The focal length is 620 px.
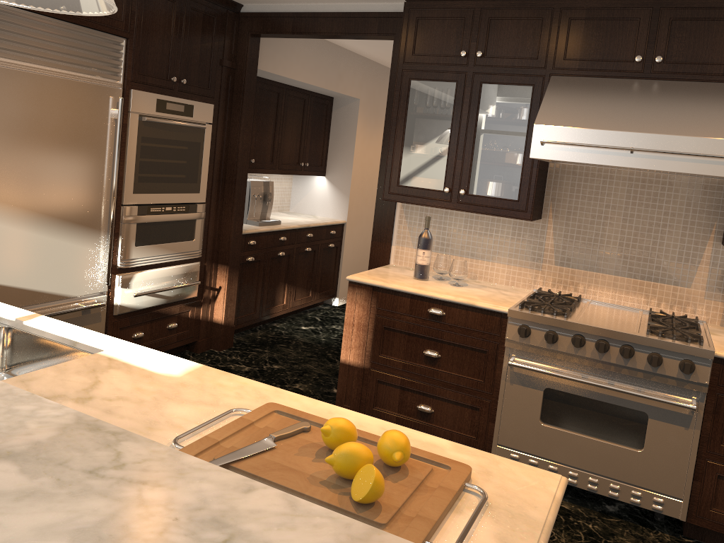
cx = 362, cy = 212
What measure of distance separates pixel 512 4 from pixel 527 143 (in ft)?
2.52

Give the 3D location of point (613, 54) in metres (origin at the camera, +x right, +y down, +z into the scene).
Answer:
(1.29, -0.81, 3.21)

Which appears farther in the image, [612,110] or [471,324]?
[471,324]

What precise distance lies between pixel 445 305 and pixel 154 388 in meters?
1.93

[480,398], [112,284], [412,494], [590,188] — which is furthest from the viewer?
[112,284]

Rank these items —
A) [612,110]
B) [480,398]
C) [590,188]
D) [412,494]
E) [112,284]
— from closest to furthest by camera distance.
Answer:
[412,494] → [612,110] → [480,398] → [590,188] → [112,284]

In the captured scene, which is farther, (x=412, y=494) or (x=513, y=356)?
(x=513, y=356)

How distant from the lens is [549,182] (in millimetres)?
3655

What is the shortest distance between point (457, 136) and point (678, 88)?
44.9 inches

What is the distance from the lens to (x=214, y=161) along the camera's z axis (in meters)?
4.54

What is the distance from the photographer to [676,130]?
2.85 m

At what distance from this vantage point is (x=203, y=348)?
4.69m

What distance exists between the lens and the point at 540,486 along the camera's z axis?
1383 millimetres

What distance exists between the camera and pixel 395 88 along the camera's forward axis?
12.3 ft

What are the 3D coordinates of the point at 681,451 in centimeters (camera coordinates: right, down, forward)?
(145, 108, 283)

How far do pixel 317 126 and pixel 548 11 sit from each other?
330 cm

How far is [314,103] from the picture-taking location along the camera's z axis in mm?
6198

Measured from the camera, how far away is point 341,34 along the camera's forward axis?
422 centimetres

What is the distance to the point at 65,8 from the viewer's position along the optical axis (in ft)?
4.10

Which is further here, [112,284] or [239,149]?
[239,149]

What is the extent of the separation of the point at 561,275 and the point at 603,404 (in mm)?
853

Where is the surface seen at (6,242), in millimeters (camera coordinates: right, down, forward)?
(-1810, 151, 3173)

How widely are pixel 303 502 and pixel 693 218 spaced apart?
3092 millimetres
